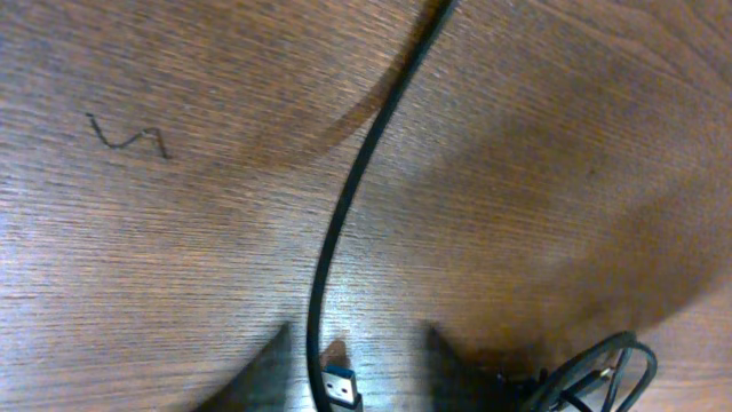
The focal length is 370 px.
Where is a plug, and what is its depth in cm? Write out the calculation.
Location: (339, 377)
Endpoints: (326, 393), (356, 386)
Apparent span = √((356 - 326)² + (393 - 386)²) = 31 px
True span ≈ 1.2 cm
Depth = focal length × true span / apparent span = 370 × 1.2 / 31 = 14.3 cm
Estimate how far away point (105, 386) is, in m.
0.115
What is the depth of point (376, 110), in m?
0.093
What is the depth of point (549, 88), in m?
0.103
